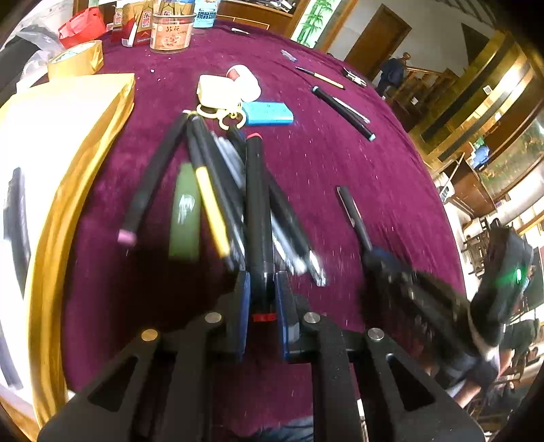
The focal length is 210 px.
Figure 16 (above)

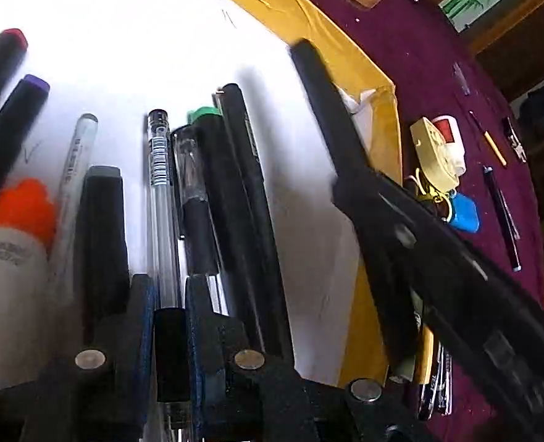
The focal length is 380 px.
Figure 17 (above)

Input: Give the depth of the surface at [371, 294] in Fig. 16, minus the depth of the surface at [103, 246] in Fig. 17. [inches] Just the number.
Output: 2.4
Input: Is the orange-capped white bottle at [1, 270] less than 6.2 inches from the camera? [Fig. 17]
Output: yes
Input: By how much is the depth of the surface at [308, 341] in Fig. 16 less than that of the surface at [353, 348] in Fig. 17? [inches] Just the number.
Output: 3.8
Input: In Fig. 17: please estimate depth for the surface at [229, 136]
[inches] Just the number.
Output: 6.6
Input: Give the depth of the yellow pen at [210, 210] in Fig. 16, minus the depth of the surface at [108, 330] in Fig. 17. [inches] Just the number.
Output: 2.2
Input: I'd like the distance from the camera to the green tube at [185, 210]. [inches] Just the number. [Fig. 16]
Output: 5.5
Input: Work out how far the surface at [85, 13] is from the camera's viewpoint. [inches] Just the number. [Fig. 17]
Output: 5.6
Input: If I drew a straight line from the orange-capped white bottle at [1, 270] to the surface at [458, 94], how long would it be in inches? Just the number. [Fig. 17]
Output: 24.2
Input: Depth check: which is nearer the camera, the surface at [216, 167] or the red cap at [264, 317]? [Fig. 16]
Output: red cap at [264, 317]
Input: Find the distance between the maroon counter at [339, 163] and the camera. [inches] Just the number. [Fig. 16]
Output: 9.7
